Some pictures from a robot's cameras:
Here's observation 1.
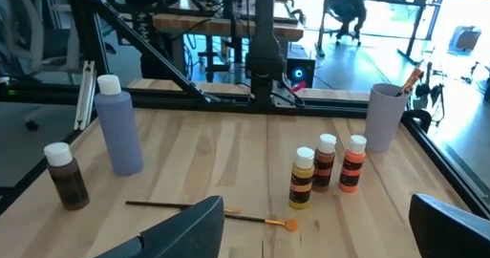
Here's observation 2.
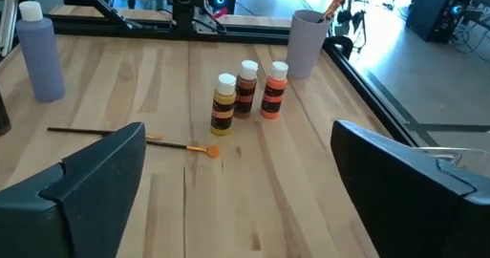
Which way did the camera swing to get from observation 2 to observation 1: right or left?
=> Left
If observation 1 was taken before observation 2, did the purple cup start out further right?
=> Yes
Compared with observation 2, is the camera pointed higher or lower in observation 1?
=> Higher
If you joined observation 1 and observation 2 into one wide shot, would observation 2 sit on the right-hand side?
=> Yes
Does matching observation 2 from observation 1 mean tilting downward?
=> Yes
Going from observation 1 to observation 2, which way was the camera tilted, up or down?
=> Down
